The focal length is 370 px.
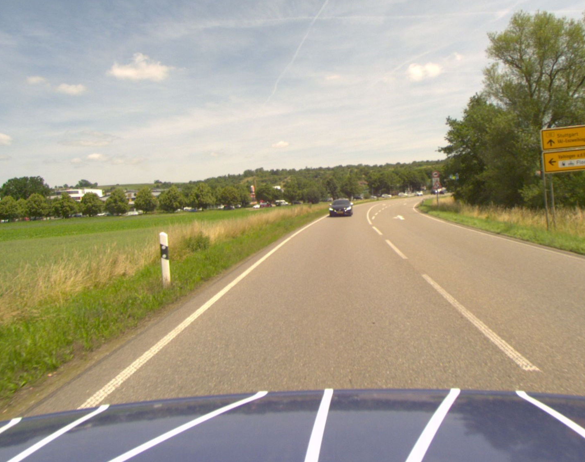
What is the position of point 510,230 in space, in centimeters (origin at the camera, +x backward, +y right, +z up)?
(-1323, 822, 2)

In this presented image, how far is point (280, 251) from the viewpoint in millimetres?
12200

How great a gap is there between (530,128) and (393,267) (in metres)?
21.6

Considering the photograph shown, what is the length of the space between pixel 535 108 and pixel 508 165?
5899 mm

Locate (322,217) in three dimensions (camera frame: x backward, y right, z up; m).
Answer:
(-31.39, 2.72, 1.20)

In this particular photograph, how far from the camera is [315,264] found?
375 inches

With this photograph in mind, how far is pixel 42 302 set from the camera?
20.5 ft

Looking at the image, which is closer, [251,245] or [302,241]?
[251,245]

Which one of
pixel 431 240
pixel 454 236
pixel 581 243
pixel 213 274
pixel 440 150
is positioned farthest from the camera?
pixel 440 150

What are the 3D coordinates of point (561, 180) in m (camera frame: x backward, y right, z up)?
(-21.88, 17.14, 3.13)

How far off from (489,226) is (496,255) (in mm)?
6896

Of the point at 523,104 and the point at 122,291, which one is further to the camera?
the point at 523,104

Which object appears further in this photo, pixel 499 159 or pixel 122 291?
pixel 499 159

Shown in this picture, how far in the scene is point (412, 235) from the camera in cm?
1510

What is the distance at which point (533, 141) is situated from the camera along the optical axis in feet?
77.9

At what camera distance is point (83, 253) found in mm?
15261

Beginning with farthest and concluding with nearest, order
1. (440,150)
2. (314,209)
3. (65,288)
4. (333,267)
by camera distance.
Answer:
(440,150) → (314,209) → (333,267) → (65,288)

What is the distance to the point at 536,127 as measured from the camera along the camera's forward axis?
26011 millimetres

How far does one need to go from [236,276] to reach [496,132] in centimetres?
2408

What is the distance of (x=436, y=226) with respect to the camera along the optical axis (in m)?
18.2

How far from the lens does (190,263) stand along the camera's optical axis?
9.82 m

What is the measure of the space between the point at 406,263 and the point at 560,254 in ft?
13.6

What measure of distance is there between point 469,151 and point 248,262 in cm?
4076
